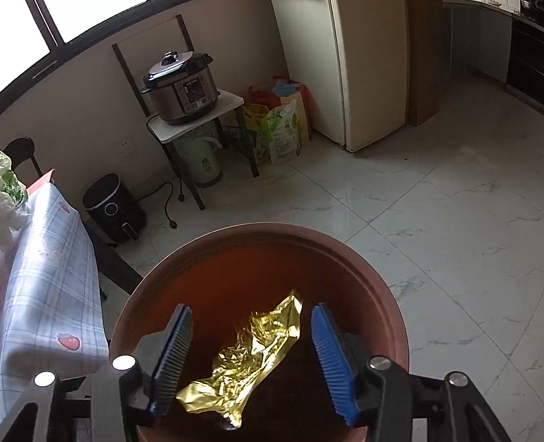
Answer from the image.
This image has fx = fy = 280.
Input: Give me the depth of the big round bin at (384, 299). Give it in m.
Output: 0.206 m
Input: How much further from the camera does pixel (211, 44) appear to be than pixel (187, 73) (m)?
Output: 0.313 m
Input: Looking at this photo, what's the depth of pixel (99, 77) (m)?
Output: 1.008 m
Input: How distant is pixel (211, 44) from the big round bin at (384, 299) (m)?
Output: 1.467 m
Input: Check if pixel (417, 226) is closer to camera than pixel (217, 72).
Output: Yes
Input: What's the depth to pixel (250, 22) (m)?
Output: 1.247 m
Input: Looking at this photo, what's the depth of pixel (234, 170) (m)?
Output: 1.488 m
